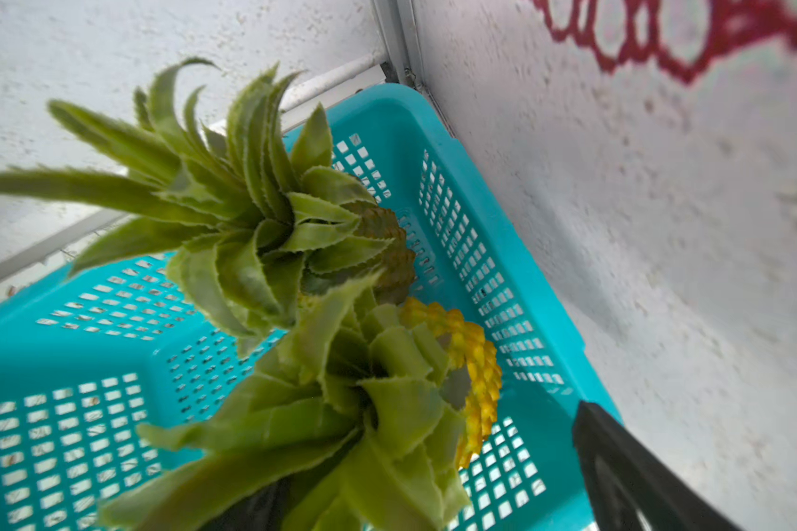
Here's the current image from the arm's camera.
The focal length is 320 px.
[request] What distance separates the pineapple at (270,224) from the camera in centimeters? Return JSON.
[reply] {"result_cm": 12.0}
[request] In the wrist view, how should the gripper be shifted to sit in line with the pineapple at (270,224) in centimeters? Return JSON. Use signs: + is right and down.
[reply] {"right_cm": -6.4, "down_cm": -4.0}
